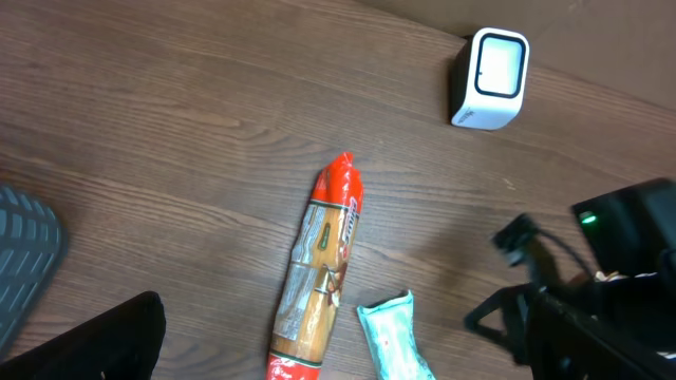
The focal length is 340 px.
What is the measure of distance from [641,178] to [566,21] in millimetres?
302

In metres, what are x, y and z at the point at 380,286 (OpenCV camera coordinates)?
(0.054, 0.127, 0.456)

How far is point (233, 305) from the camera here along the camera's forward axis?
418mm

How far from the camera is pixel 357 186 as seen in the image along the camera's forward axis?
0.43 metres

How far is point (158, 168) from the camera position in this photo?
43.7cm

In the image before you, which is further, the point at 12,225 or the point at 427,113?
the point at 427,113

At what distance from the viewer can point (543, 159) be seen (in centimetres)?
55.0

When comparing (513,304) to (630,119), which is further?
(630,119)

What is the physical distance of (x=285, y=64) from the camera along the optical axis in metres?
0.50

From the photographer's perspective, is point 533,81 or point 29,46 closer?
point 29,46

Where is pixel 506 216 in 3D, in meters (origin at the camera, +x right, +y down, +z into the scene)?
(0.251, 0.039, 0.515)

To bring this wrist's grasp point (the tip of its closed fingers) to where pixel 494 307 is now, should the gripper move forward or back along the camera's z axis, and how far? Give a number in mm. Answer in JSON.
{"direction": "forward", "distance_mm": 257}

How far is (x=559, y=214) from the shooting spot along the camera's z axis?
53.3 centimetres

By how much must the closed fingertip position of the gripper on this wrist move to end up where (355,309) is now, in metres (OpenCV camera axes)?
(0.021, 0.120, 0.349)

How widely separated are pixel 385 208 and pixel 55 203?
0.41m

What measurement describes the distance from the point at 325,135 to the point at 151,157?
230mm

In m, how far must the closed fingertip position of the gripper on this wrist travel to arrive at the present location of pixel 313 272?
0.31

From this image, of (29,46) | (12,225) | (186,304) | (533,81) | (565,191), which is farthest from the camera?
(533,81)

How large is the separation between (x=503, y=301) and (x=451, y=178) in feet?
0.71

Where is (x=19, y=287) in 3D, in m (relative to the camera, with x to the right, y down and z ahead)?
(-0.311, 0.094, 0.330)

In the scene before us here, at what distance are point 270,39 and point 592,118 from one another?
55.4cm

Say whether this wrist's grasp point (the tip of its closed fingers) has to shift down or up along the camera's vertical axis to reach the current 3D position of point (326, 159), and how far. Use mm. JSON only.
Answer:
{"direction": "up", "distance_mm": 77}

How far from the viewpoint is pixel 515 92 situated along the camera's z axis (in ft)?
1.59

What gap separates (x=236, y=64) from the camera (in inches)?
19.18

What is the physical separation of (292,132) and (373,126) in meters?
0.12

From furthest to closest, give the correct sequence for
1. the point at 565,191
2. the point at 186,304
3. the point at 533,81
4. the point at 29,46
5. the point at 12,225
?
the point at 533,81 > the point at 565,191 > the point at 29,46 > the point at 186,304 > the point at 12,225

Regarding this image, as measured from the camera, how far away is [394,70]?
53.4 centimetres
